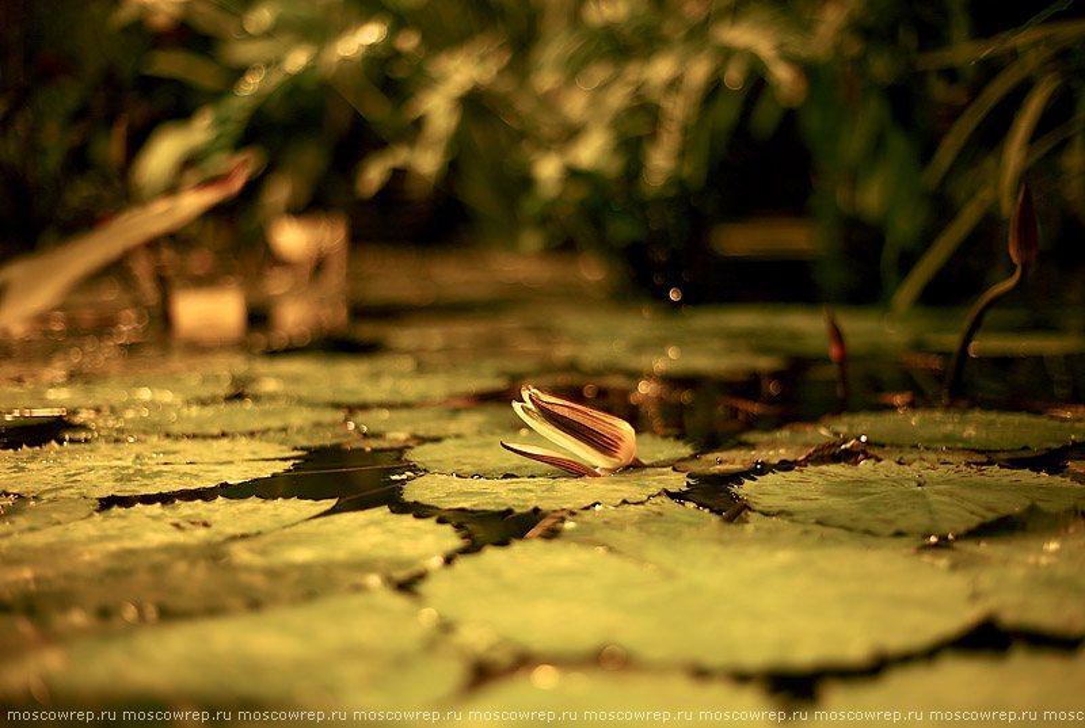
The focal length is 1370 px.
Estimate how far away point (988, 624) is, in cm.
77.4
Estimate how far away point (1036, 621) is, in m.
0.766
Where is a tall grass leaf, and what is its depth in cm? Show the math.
Location: (1021, 141)
Opposite edges: (1002, 214), (1044, 76)
Size in pixels = sqrt((1044 - 1002)**2 + (214 - 76)**2) = 144 px
True size ~ 14.8 cm
Distance from the camera = focal length * true size / size in pixels = 1370 * 14.8 / 144 = 140.8 cm
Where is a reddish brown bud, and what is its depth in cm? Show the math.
Location: (1023, 231)
Opposite edges: (1023, 265), (1024, 183)
Size in pixels = sqrt((1024 - 1023)**2 + (265 - 183)**2) = 82 px
True size ~ 6.3 cm
Distance from the camera = focal length * true size / size in pixels = 1370 * 6.3 / 82 = 105.3 cm
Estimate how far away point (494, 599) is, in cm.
79.4
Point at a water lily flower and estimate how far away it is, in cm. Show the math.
Location: (575, 435)
Opposite edges: (513, 408), (643, 464)
Size in pixels = sqrt((643 - 513)**2 + (464 - 408)**2) = 142 px
True size ~ 10.3 cm
Distance from the camera = focal length * true size / size in pixels = 1370 * 10.3 / 142 = 99.4 cm
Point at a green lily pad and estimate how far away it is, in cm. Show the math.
Location: (705, 593)
Opposite edges: (425, 584), (970, 605)
Size in pixels = sqrt((970 - 425)**2 + (605 - 584)**2) = 545 px
True size ~ 31.7 cm
Distance from the camera = focal length * true size / size in pixels = 1370 * 31.7 / 545 = 79.7 cm
